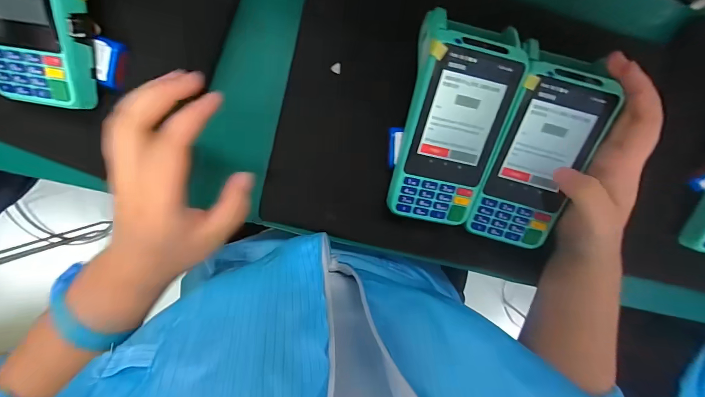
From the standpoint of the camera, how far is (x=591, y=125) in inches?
10.04

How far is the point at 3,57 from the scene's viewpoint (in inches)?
9.65

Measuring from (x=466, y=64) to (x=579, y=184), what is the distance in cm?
12.2

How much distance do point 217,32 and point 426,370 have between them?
310 millimetres

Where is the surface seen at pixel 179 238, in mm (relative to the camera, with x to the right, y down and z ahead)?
(-110, 25, 209)

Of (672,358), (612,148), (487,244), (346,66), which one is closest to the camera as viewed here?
(612,148)

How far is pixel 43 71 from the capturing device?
244 mm

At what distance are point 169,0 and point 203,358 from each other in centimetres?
28.3

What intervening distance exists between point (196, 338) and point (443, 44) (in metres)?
0.25

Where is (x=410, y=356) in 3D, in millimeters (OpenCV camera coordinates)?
(34, 94, 195)

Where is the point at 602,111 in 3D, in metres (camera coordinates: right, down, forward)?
(0.190, -0.066, 0.250)

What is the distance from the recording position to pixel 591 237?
25.2 centimetres

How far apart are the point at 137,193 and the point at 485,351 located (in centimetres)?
24.0

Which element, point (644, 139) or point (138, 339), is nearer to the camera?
point (138, 339)

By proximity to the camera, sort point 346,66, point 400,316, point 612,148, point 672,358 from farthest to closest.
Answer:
point 672,358 > point 346,66 > point 612,148 > point 400,316

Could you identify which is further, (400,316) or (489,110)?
(489,110)

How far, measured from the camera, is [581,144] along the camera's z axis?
262 mm

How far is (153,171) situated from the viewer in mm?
193

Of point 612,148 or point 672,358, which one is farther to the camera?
point 672,358

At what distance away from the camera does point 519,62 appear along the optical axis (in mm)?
242

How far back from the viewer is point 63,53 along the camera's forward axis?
23.4 centimetres

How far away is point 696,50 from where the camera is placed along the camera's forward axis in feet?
1.15

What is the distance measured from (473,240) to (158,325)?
0.32 m
